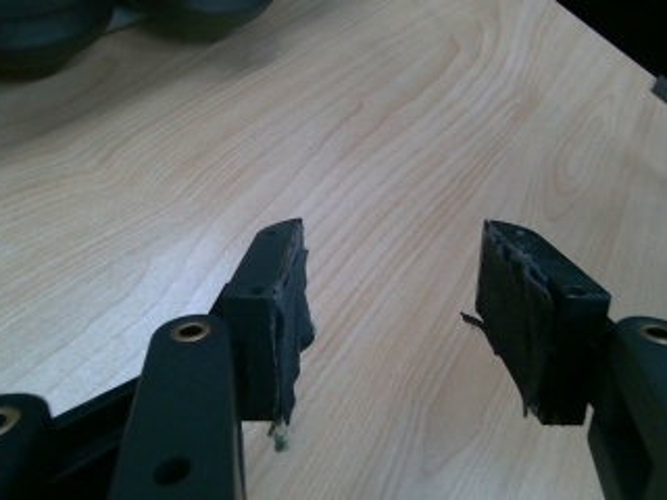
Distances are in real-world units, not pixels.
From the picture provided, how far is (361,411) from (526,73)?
1.007 ft

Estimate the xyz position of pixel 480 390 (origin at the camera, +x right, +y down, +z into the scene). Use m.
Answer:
(0.064, 0.061, 0.194)

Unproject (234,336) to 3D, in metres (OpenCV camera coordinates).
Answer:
(-0.016, 0.014, 0.076)

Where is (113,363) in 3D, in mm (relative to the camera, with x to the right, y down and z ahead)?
(-73, 38, 152)

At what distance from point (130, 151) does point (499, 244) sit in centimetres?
16.3

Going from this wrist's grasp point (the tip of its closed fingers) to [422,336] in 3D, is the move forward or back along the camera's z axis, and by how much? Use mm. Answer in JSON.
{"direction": "forward", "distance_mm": 87}

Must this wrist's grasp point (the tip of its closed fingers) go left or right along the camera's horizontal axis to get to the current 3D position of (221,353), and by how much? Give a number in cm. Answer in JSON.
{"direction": "left", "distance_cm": 3.0}

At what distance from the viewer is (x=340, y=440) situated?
16.4cm

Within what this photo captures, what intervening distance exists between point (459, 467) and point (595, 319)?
0.406 ft

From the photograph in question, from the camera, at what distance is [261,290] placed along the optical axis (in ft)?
0.251

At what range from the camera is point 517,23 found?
15.60 inches

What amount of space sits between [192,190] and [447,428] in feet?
0.475

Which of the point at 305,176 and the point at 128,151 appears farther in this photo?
the point at 305,176

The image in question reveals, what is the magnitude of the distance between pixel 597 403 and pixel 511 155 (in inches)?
9.61

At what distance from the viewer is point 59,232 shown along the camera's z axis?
168mm

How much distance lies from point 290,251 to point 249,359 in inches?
0.98

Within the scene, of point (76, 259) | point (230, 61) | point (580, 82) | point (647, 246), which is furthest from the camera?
point (580, 82)

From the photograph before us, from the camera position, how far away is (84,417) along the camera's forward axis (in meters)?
0.065

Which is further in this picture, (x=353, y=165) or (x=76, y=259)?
(x=353, y=165)

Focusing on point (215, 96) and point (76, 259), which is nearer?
point (76, 259)

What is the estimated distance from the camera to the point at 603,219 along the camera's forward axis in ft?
0.951

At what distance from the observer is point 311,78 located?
261 mm

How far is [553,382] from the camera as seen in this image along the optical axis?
0.257 feet

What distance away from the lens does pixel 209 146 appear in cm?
21.2

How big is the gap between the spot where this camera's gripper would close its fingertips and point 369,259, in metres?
0.099

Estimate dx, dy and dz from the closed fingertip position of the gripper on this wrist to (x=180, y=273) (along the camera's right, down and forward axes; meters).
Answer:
(-0.072, 0.007, 0.064)

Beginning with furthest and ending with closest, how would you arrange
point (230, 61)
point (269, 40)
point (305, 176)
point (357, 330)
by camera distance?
point (269, 40)
point (230, 61)
point (305, 176)
point (357, 330)
